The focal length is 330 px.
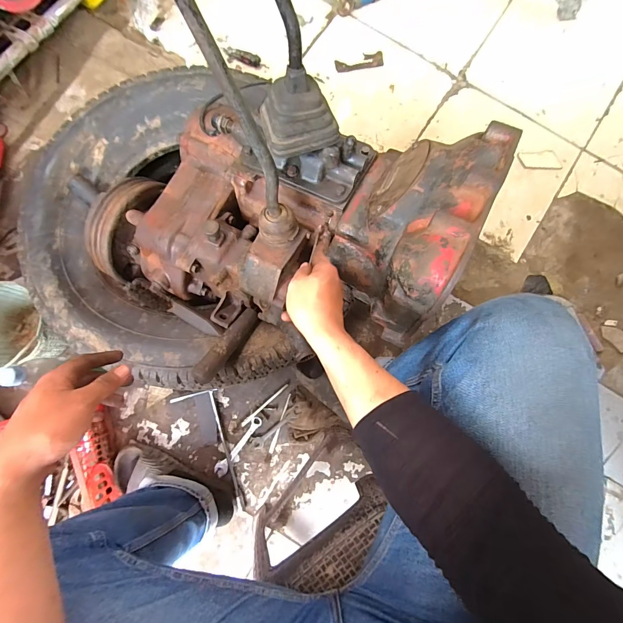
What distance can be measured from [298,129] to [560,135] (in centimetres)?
87.3

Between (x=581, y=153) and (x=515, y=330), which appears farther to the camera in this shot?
(x=581, y=153)

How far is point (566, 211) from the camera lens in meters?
0.885

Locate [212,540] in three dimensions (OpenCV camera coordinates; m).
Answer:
(-0.217, 0.500, 0.713)

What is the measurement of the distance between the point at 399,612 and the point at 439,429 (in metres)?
0.212

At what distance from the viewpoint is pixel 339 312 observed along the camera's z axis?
408 mm

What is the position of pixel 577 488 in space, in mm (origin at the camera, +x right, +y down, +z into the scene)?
(239, 160, 294)

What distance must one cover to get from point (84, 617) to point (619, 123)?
146.5 cm

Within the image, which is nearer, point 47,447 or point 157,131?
point 47,447

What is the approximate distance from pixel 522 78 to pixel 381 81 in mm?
397

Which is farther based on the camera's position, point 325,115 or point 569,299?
point 569,299

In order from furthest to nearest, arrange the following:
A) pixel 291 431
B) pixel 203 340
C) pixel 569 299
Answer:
pixel 569 299
pixel 291 431
pixel 203 340

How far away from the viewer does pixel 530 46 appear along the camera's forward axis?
3.034 feet

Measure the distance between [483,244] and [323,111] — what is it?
0.599 m

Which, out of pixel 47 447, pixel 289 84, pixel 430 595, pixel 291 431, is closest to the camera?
pixel 47 447

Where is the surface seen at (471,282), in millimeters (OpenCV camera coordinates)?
(426, -76, 869)

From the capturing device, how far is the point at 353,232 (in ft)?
1.692

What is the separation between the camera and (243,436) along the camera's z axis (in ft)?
2.507

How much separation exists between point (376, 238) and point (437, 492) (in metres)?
0.344

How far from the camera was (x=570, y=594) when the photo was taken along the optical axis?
210mm

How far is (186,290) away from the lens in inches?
24.51

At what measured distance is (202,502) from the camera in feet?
1.985

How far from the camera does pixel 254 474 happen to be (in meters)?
0.754
